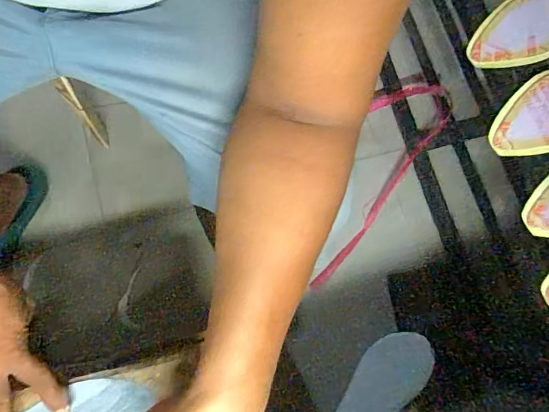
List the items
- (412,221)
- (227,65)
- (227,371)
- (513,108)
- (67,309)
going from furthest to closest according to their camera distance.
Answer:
1. (412,221)
2. (67,309)
3. (513,108)
4. (227,65)
5. (227,371)

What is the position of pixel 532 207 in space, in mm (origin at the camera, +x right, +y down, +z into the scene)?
(323, 0, 580)

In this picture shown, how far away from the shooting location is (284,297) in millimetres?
323

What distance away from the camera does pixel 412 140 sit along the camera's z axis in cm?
91.5

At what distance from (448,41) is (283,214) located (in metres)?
0.769

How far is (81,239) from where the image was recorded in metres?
0.883

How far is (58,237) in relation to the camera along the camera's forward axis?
34.08 inches

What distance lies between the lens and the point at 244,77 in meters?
0.364

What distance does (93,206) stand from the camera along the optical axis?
35.36 inches

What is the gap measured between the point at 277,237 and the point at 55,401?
1.003ft

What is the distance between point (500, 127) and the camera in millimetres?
595

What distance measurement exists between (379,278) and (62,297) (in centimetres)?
64.3

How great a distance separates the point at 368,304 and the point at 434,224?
0.716 ft

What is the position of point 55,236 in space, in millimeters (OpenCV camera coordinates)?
(-440, 60, 864)

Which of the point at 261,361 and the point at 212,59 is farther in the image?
the point at 212,59

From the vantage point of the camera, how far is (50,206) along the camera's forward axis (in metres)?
0.868

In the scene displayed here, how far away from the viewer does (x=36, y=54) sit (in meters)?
0.371

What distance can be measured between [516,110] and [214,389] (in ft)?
1.711

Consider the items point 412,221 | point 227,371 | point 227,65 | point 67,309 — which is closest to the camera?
point 227,371

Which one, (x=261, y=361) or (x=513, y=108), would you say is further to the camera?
(x=513, y=108)

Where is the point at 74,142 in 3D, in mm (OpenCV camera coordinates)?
(-417, -133, 883)

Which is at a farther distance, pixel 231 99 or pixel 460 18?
pixel 460 18

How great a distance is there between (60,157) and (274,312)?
0.729 metres
